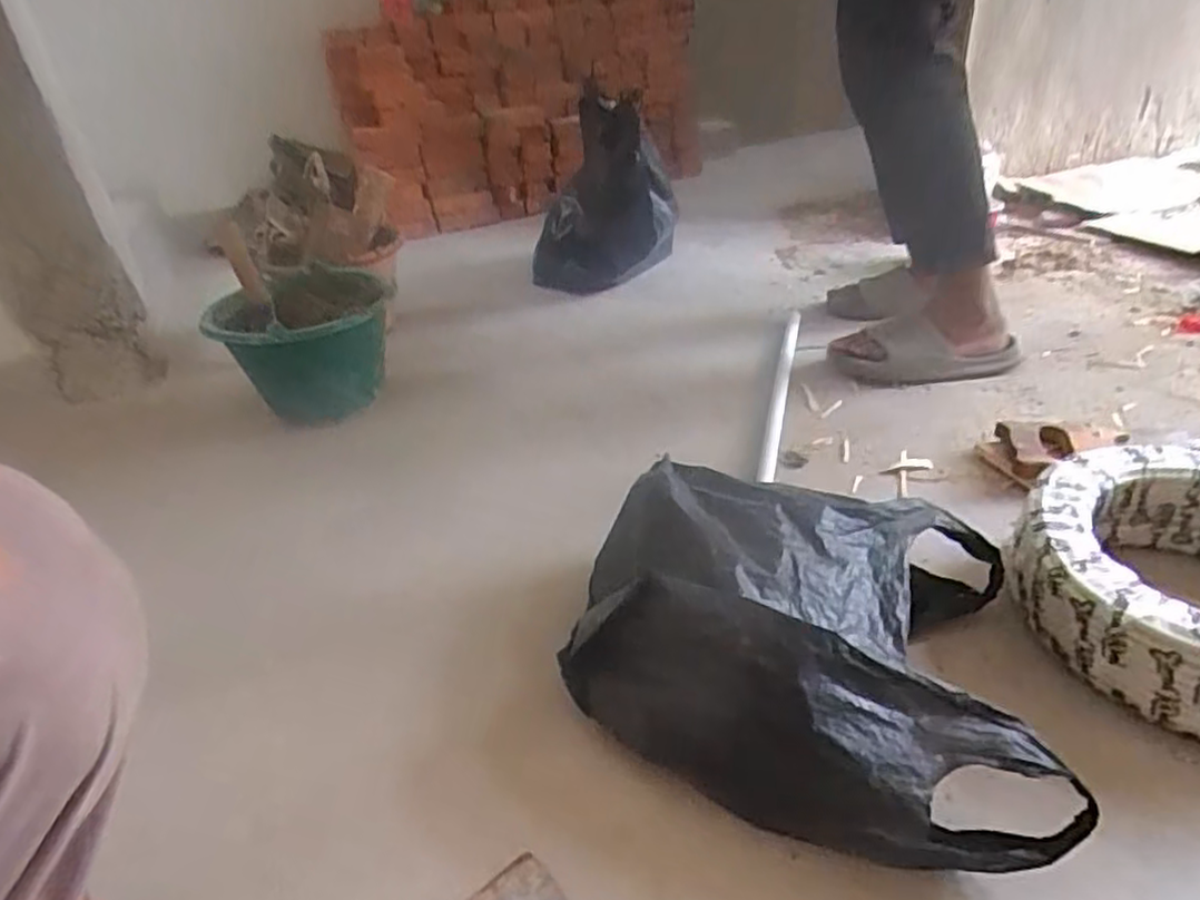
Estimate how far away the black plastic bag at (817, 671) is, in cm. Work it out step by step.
Edges: (556, 654), (1099, 807)
Physical size ~ 47.0 cm
Size in pixels = sqrt((1099 - 556)**2 + (807 - 654)**2) = 564 px
Focal length ~ 750 px
Distance from the camera = focal length * physical size / size in pixels = 750 * 47.0 / 564 = 62.5 cm
